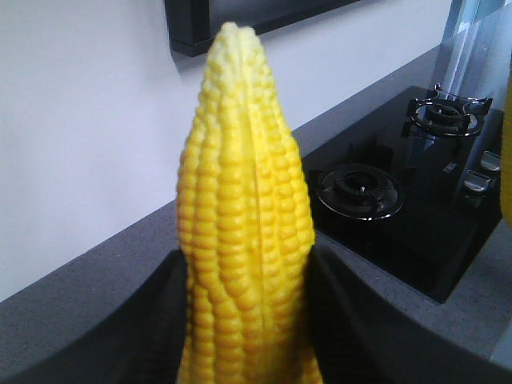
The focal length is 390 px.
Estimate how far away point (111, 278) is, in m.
0.596
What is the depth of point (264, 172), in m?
0.101
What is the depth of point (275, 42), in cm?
78.2
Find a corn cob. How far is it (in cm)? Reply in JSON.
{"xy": [246, 231], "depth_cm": 10.1}
